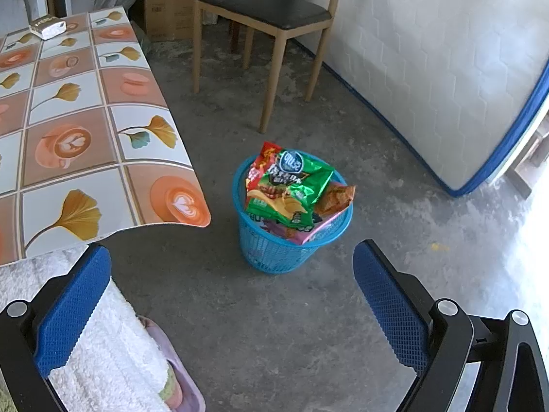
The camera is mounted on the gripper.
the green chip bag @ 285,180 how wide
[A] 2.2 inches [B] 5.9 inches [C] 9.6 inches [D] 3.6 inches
[B] 5.9 inches

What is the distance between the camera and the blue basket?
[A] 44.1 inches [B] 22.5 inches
[B] 22.5 inches

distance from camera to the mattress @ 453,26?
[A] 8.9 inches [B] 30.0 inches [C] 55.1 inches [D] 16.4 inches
[B] 30.0 inches

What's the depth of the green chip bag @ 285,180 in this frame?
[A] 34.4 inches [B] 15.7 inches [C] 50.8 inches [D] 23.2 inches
[D] 23.2 inches

